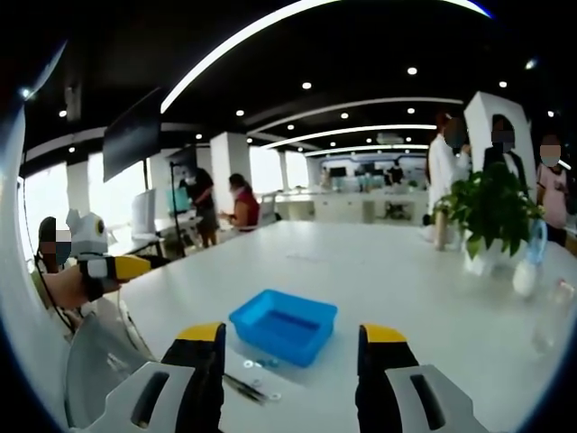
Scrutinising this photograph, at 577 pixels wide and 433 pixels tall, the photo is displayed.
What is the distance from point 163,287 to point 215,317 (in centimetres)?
28.7

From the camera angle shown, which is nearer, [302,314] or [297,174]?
[302,314]

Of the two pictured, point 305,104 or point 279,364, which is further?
point 305,104

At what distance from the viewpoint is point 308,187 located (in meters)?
5.100

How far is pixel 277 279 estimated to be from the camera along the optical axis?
56.3 cm

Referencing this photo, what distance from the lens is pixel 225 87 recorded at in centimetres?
211.1

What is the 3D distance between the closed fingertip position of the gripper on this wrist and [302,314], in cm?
26.5

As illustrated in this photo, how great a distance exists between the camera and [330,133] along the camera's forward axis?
447.9cm

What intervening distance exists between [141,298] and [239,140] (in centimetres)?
398.7

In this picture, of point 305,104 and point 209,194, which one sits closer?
point 209,194

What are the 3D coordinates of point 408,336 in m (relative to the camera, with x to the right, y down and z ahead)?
(0.218, 0.193, 0.266)

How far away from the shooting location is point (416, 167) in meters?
4.158

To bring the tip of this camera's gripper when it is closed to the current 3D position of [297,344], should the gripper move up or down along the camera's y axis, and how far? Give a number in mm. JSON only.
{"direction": "down", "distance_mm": 138}

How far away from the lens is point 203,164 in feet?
13.401

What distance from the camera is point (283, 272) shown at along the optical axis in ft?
1.968

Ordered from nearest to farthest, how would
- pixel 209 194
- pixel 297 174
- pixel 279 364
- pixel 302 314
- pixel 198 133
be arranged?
pixel 279 364, pixel 302 314, pixel 209 194, pixel 198 133, pixel 297 174

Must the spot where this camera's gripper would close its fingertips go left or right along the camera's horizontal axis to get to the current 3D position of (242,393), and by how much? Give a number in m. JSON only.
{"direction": "left", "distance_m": 0.075}

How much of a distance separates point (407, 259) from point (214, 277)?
26.25 inches

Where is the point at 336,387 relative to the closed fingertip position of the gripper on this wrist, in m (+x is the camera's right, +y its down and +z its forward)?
(0.062, 0.161, 0.077)

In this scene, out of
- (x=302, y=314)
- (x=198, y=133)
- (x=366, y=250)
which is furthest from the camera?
(x=198, y=133)

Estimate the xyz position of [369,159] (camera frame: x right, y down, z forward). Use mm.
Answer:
(2191, -2045, 4768)

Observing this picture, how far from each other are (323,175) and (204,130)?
10.749 feet

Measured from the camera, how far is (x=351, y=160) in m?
4.945

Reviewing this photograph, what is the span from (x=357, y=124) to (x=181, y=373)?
509.2 centimetres

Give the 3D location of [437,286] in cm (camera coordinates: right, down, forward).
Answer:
(39.4, 14.5, 38.8)

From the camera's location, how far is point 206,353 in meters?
0.066

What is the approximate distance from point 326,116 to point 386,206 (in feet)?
8.122
